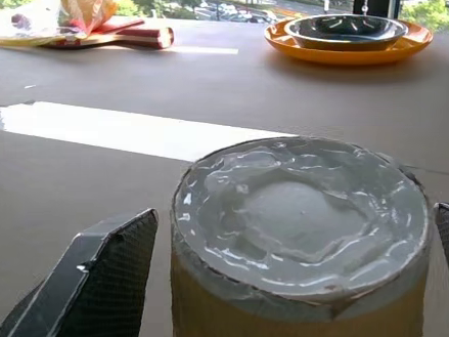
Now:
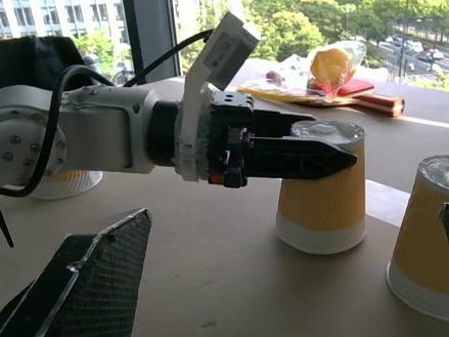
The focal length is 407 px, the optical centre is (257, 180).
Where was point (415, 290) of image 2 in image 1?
hidden
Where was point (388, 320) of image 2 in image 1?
hidden
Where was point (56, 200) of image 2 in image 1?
out of view
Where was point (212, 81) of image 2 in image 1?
out of view
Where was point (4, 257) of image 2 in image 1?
out of view
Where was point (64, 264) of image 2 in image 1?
on the gripper
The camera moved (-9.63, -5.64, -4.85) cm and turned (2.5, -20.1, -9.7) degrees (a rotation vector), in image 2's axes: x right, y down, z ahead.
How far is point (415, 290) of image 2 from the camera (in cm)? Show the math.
Same point in image 1: hidden, so can't triangulate
Depth by eye ≈ 26.8 cm
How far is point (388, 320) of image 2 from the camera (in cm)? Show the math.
Same point in image 1: hidden, so can't triangulate
Depth by eye ≈ 25.0 cm
